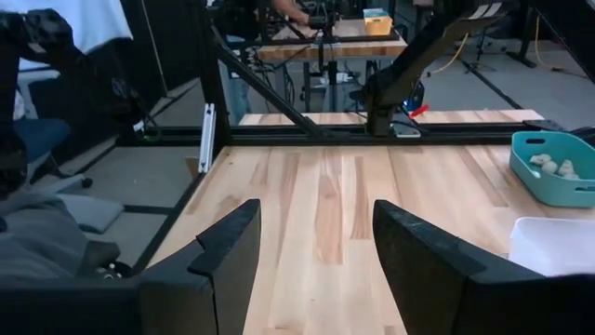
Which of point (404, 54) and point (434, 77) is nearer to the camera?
point (404, 54)

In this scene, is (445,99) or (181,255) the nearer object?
(181,255)

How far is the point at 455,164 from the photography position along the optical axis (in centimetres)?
58.5

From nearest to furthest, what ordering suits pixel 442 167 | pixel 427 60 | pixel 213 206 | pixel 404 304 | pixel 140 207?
pixel 404 304, pixel 427 60, pixel 213 206, pixel 442 167, pixel 140 207

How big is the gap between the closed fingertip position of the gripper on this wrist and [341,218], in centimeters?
38.4

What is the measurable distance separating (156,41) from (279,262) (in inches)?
135.13

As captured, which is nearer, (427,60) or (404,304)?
(404,304)

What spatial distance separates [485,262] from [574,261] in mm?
455

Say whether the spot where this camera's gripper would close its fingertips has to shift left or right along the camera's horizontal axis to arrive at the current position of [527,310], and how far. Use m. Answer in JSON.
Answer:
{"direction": "right", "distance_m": 0.026}

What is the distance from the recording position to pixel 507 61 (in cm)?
395.3

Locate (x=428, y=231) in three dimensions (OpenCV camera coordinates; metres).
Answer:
(0.036, 0.017, 0.081)

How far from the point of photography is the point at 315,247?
0.433 m

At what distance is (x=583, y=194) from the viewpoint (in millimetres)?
442

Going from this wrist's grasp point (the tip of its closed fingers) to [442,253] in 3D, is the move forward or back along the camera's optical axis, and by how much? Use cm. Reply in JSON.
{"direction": "back", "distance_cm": 4.0}

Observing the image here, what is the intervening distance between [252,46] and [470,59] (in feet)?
12.058

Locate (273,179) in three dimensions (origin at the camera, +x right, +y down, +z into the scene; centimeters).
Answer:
(-4.1, 2.3, 59.0)

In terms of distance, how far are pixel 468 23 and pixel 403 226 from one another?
405 mm

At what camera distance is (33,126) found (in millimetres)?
1704

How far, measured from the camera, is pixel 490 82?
3.347m

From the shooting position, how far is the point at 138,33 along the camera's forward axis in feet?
9.663

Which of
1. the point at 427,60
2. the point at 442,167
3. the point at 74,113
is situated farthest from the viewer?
the point at 74,113

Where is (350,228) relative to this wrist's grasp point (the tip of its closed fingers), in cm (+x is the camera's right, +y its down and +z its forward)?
(7.5, 7.4, 35.2)

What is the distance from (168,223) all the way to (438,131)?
0.583 metres

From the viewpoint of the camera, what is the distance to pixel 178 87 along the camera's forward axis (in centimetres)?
357.0

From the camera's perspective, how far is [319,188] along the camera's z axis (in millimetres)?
553

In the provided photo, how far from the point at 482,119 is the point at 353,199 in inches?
18.07

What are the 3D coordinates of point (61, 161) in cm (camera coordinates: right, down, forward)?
(-186.0, -4.7, 239.8)
